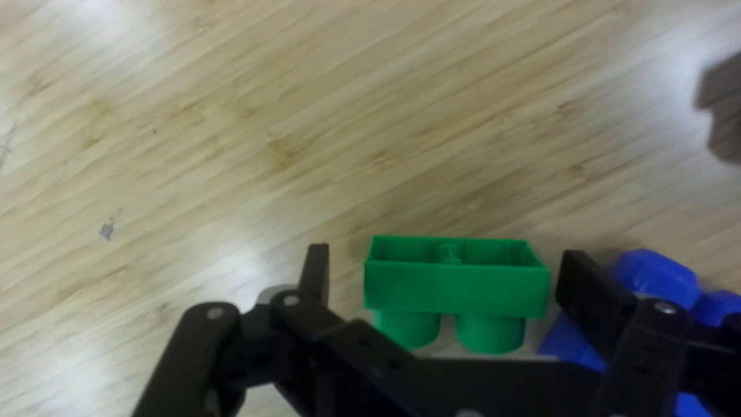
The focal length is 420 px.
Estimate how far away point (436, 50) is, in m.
0.162
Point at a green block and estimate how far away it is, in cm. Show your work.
Location: (477, 278)
Endpoints: (364, 292), (546, 297)
Apparent size = √((546 - 364)² + (297 - 292)²) = 182 px
Real size ≈ 5.8 cm
Depth = focal length × real size / apparent size = 420 × 5.8 / 182 = 13.4 cm
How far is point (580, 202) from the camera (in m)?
0.166
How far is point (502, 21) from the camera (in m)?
0.159
